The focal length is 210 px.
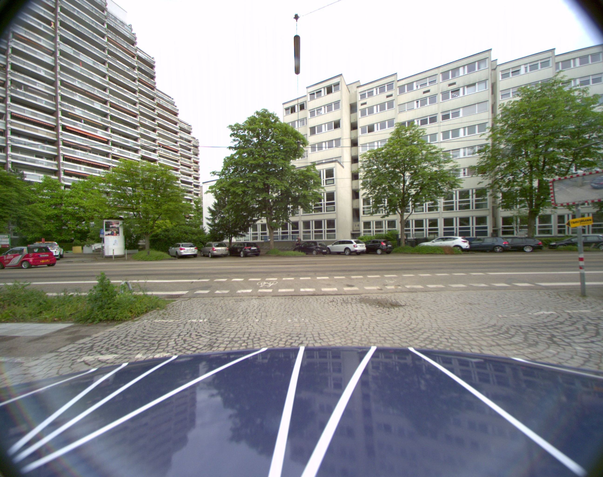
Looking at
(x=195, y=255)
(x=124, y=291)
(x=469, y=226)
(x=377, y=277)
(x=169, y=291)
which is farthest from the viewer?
(x=469, y=226)

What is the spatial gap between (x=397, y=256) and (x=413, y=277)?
393 inches

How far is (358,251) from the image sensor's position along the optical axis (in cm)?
1922

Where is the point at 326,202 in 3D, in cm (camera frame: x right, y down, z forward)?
(402, -645, 3578)

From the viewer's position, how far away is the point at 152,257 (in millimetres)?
19329

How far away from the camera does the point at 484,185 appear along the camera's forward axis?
2794cm

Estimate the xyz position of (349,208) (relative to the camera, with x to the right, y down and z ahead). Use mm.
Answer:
(7306, -5086, 33290)

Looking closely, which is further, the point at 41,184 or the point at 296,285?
the point at 41,184

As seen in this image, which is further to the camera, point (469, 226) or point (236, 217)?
point (469, 226)

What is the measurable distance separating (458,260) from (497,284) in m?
8.46

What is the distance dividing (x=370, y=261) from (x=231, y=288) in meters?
10.3

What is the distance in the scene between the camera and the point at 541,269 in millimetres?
10243

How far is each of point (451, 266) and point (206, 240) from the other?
25.1 meters

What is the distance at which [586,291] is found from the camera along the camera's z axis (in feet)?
21.6

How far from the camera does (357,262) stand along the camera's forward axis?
14.4m

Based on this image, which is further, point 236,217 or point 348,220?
point 348,220

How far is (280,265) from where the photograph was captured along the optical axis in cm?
1358

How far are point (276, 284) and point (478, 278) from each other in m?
8.08

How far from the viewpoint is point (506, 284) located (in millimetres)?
7486

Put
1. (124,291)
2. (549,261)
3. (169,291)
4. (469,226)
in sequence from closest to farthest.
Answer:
(124,291) → (169,291) → (549,261) → (469,226)

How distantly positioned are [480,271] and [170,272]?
15.9 meters

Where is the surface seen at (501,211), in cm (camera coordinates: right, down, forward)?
(2831, -418, 3021)

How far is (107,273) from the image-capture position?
12.2 metres
